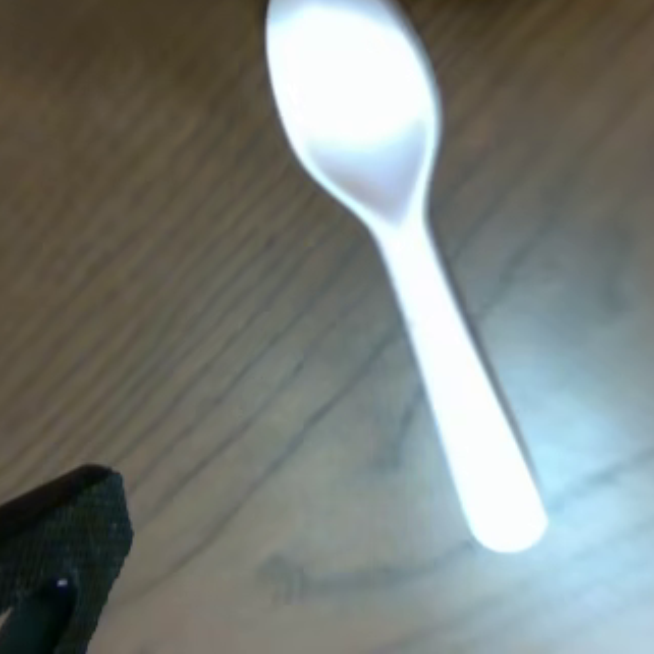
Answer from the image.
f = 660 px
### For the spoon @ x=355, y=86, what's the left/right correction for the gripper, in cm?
1.6 centimetres left

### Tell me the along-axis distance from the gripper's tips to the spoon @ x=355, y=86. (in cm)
around 7.4 centimetres

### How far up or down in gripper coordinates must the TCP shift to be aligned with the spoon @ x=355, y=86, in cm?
5.1 centimetres up

